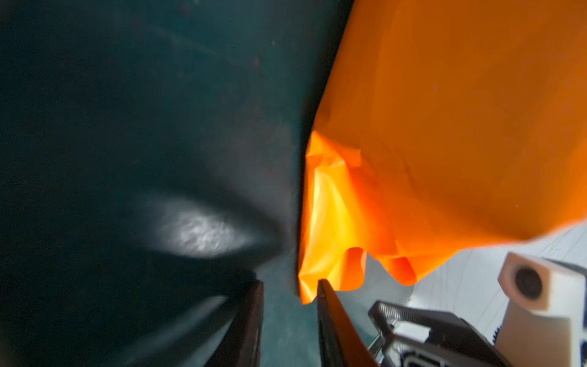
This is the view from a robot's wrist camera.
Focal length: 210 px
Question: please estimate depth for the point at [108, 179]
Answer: 1.8 in

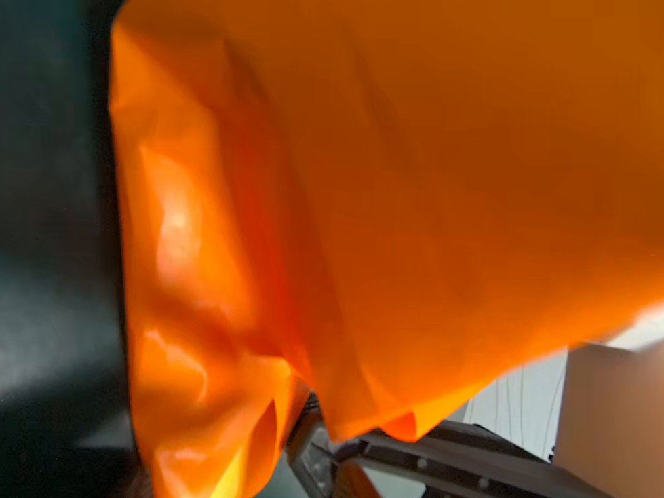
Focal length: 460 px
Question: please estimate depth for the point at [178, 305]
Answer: 3.1 in

